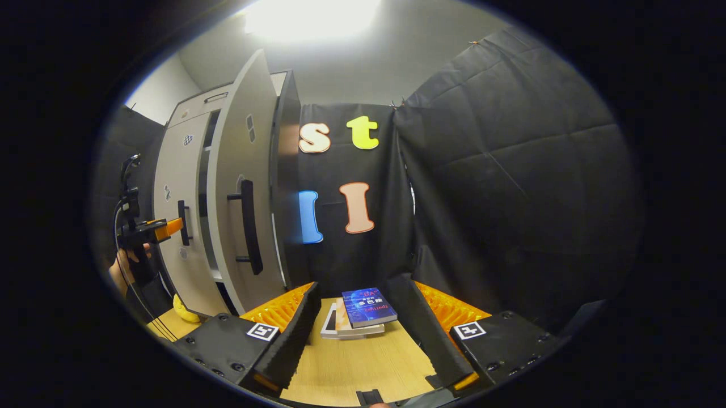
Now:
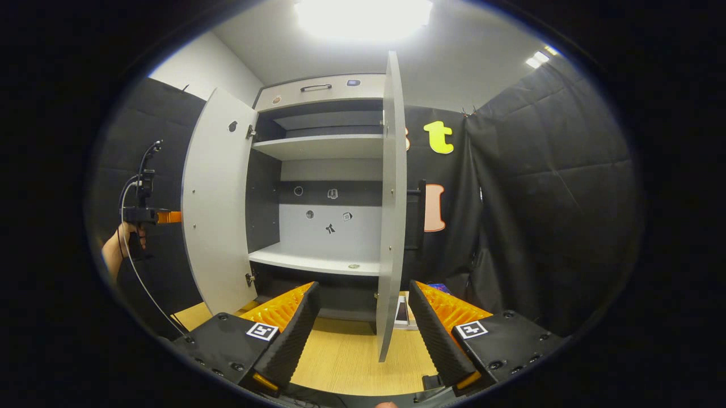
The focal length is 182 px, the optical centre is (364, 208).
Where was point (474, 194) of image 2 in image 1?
[404, 189]
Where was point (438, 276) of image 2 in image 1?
[378, 278]
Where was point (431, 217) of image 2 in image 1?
[357, 217]
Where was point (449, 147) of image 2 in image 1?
[374, 142]
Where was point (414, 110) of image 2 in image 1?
[338, 107]
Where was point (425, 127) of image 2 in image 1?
[348, 123]
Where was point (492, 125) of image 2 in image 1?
[418, 113]
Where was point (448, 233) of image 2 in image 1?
[380, 233]
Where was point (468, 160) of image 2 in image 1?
[396, 153]
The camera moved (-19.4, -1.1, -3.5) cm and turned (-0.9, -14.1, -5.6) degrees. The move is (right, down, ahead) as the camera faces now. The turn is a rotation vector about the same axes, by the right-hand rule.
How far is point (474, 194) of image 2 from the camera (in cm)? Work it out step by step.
In image 1: (404, 189)
Lens distortion: too large to triangulate
Estimated depth ≈ 100.3 cm
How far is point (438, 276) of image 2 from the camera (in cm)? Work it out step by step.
In image 1: (378, 278)
Lens distortion: too large to triangulate
Estimated depth ≈ 106.0 cm
